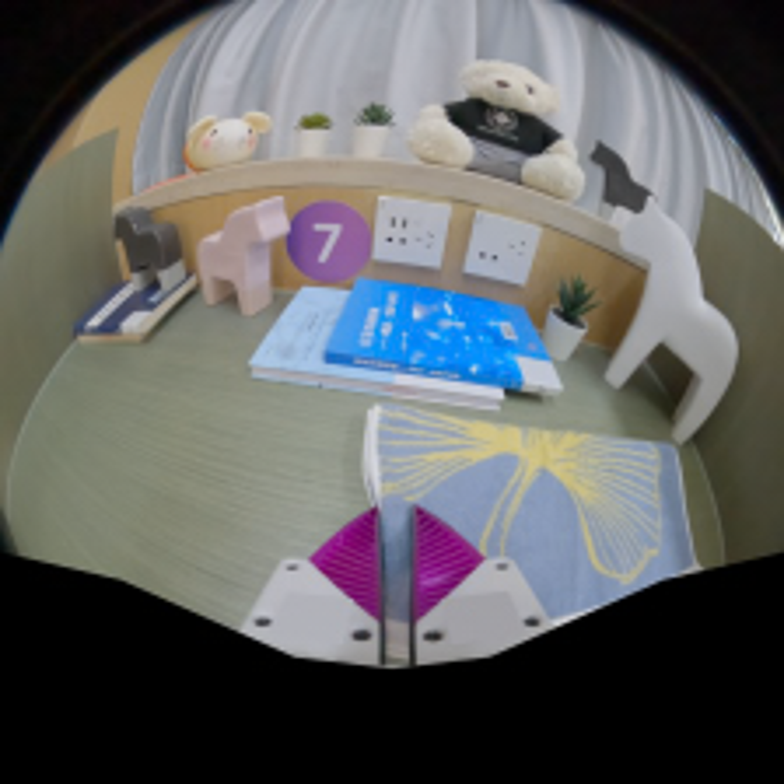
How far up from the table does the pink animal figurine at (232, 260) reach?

It's 14.2 centimeters tall.

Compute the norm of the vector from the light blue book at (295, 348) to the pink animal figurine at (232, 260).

They're about 14.9 centimeters apart.

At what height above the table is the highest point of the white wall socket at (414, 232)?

It reaches 14.1 centimeters.

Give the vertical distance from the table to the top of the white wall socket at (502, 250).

It reaches 14.0 centimeters.

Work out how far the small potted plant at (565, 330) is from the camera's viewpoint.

Looks like 33.6 centimeters.

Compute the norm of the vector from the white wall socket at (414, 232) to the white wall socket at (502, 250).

My estimate is 11.3 centimeters.

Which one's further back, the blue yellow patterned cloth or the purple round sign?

The purple round sign is deeper.

